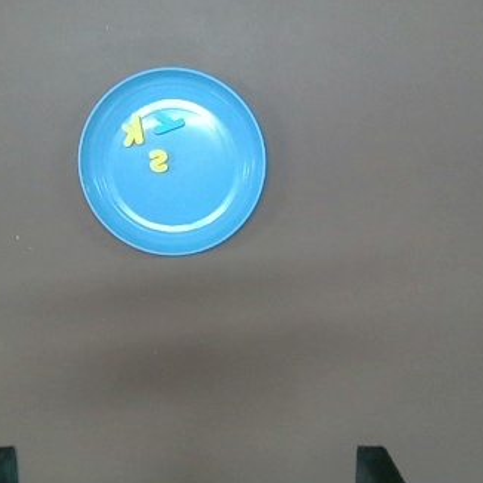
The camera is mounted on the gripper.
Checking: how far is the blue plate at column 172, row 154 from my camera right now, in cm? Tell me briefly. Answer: 62.4 cm.
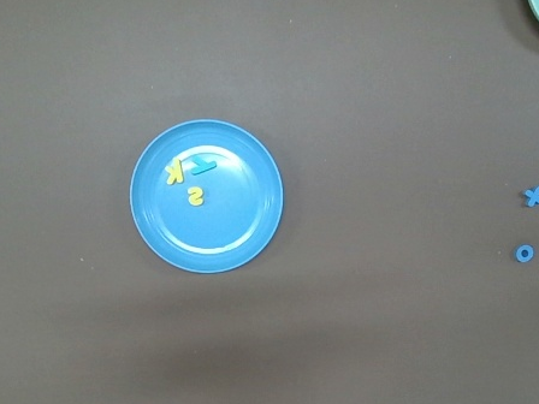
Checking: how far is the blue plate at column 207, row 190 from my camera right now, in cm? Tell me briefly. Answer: 62.2 cm.
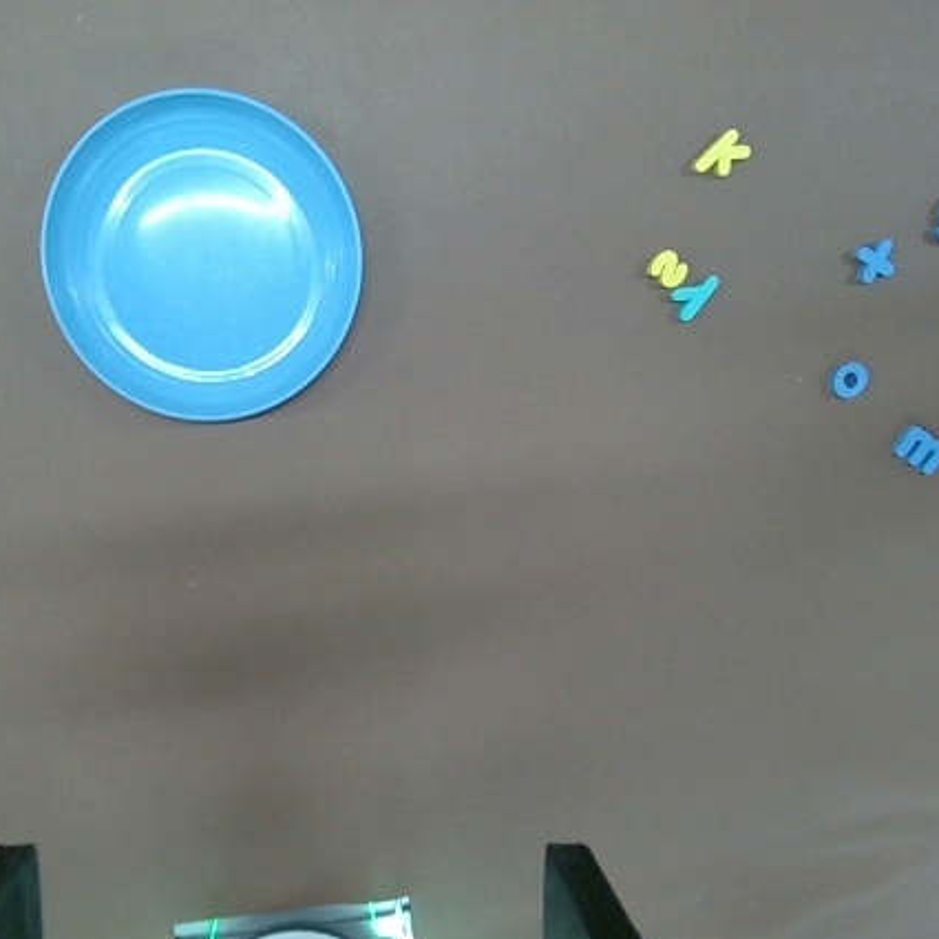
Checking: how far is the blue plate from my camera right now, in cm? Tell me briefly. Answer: 54.3 cm.
